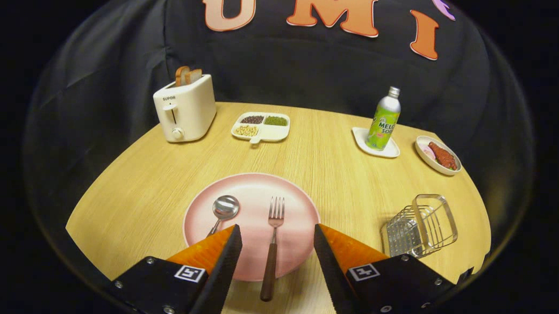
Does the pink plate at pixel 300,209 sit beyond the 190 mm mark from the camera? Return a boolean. True
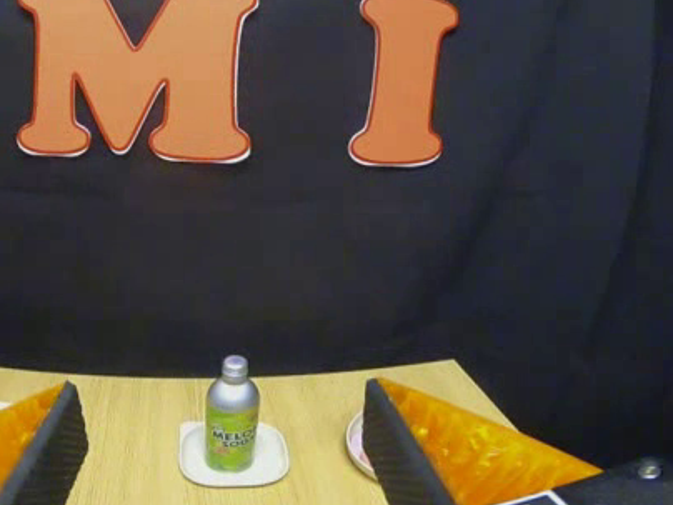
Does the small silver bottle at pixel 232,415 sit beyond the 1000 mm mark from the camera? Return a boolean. False
